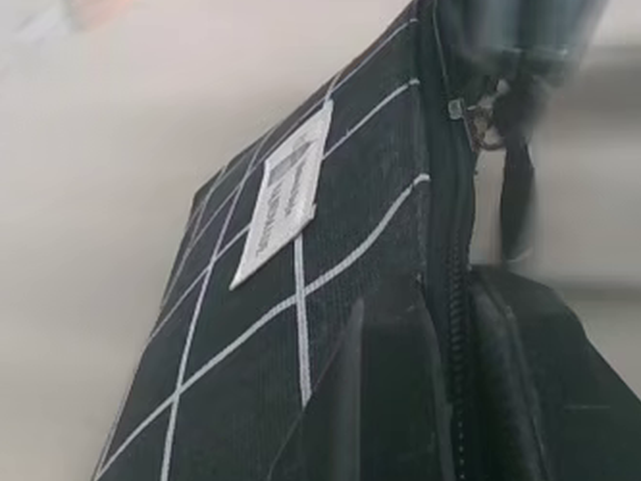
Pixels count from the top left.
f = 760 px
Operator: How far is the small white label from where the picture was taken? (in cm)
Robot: 18.7
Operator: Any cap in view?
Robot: No.
